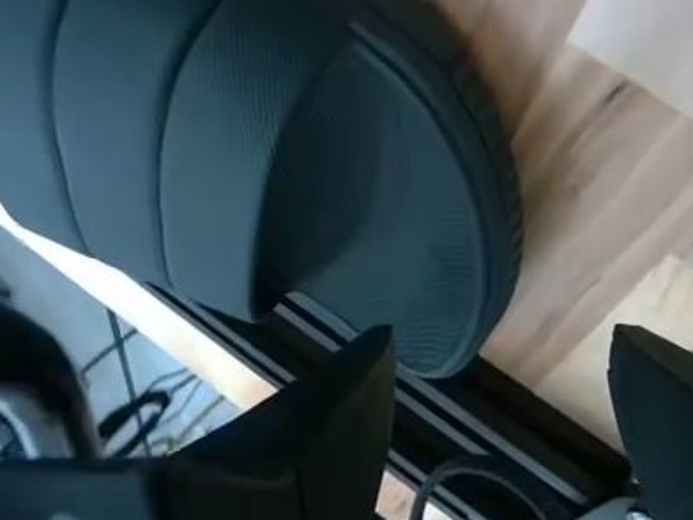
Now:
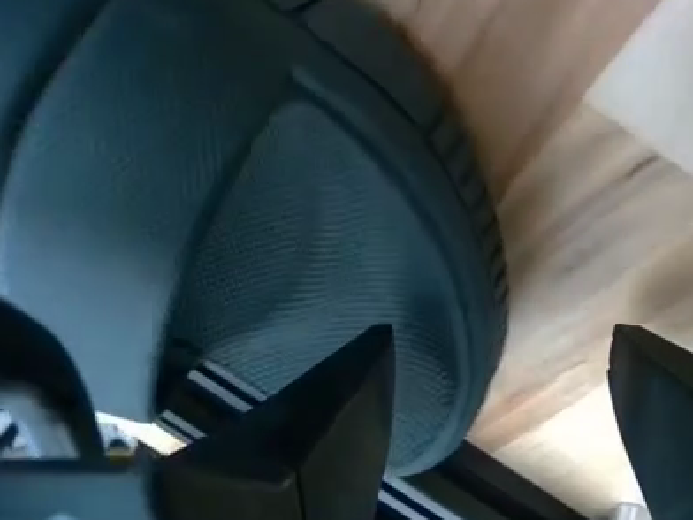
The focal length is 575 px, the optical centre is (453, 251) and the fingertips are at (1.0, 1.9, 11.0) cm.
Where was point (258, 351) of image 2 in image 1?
[331, 278]
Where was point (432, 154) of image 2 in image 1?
[452, 88]
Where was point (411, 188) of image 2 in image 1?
[437, 113]
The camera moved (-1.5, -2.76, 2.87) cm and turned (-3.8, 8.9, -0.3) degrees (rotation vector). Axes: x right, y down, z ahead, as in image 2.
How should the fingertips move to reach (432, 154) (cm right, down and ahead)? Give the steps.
Match in image 1: (452, 88)
Lens distortion: small
Corrected for the turn = (452, 88) rotated by (3.8, -8.9, 0.3) degrees = (362, 43)
Disparity in y = 43 - 154 = -111 px
Pixels from centre = 43 - 251 = -208 px
Depth = (focal length · move down - pixels from centre · move ahead) / disparity = (575 · (-2.76) - (-208) · 2.87) / (-111) = (-1587 - (-596.96)) / (-111) = -990.04 / (-111) = 8.9 cm
Right of the camera = (x - centre x) · depth / focal length = (432 - 453) · 8.9 / 575 = -0.3 cm
Down from the camera = (y - centre y) · depth / focal length = (154 - 251) · 8.9 / 575 = -1.5 cm
Offset = (right, down, depth) - fingertips = (-0.3, -1.5, 8.9) - (1.0, 1.9, 11.0) = (-1.3, -3.4, -2.1) cm
Is that point where the fingertips would close? no
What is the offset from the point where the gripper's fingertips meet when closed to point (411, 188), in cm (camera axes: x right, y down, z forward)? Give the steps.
Match in image 1: (437, 113)
Lens distortion: small
Corrected for the turn = (437, 113) rotated by (3.8, -8.9, 0.3) degrees = (346, 69)
Disparity in y = 69 - 188 = -119 px
Pixels from centre = 69 - 251 = -182 px
Depth = (focal length · move down - pixels from centre · move ahead) / disparity = (575 · (-2.76) - (-182) · 2.87) / (-119) = (-1587 - (-522.34)) / (-119) = -1064.66 / (-119) = 8.9 cm
Right of the camera = (x - centre x) · depth / focal length = (411 - 453) · 8.9 / 575 = -0.7 cm
Down from the camera = (y - centre y) · depth / focal length = (188 - 251) · 8.9 / 575 = -1.0 cm
Offset = (right, down, depth) - fingertips = (-0.7, -1.0, 8.9) - (1.0, 1.9, 11.0) = (-1.7, -2.9, -2.1) cm
Is that point where the fingertips would close? no
